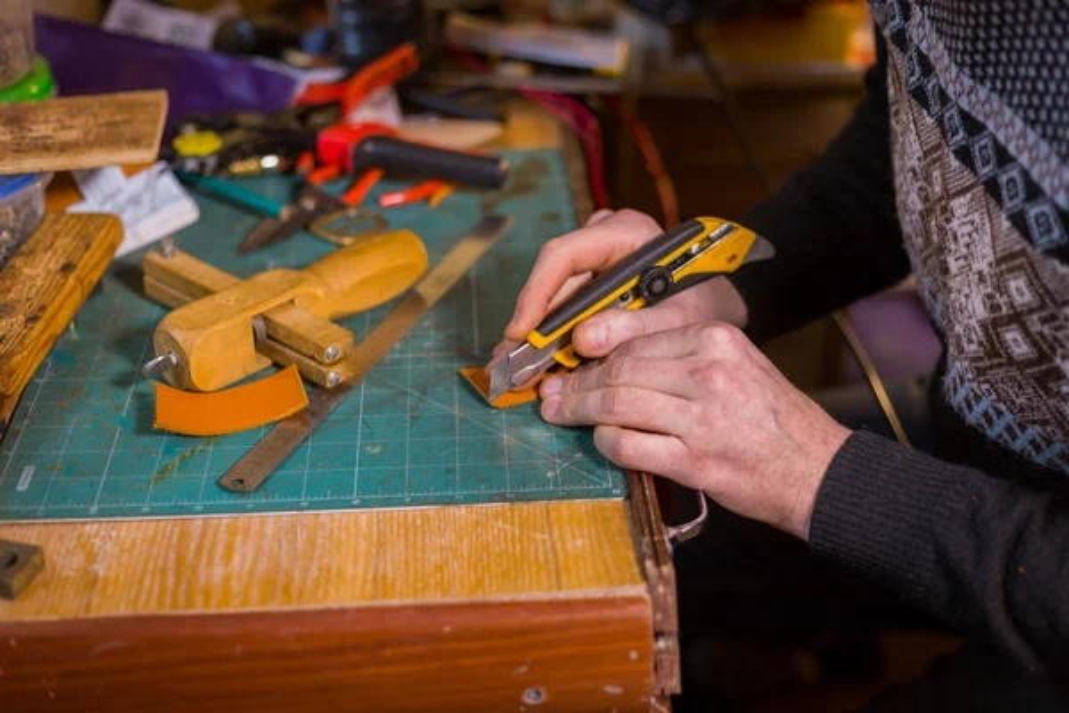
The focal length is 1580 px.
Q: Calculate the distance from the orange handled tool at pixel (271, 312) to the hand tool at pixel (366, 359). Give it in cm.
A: 6.3 cm
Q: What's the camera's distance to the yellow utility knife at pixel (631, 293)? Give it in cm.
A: 87.4 cm
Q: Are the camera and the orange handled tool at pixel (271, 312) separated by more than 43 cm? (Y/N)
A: Y
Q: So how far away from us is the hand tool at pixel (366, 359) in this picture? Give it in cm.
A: 91.6 cm
